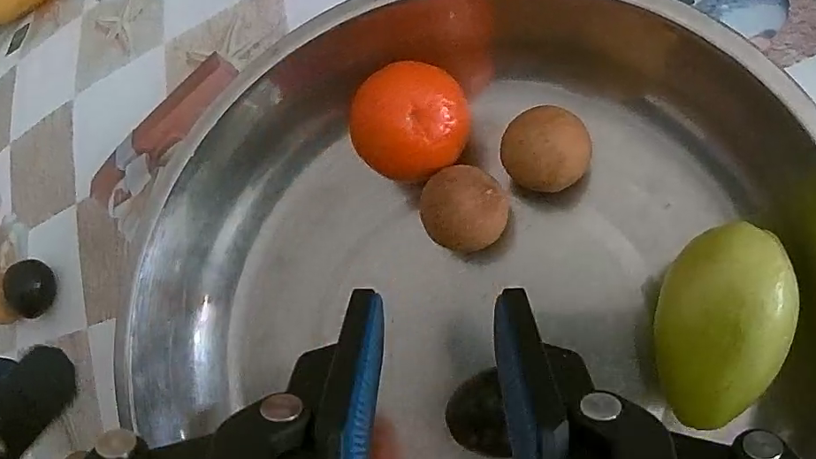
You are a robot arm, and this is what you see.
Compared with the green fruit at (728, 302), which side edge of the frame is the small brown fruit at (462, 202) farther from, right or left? right
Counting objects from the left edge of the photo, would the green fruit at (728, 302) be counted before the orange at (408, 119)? no
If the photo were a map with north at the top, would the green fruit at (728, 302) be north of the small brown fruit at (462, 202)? no
